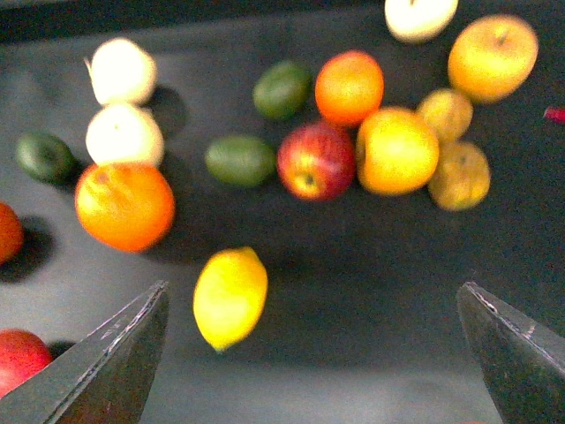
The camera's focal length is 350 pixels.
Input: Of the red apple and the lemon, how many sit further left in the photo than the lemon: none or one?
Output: None
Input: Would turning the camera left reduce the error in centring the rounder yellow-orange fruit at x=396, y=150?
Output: No
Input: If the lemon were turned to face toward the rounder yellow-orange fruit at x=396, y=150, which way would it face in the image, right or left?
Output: Right
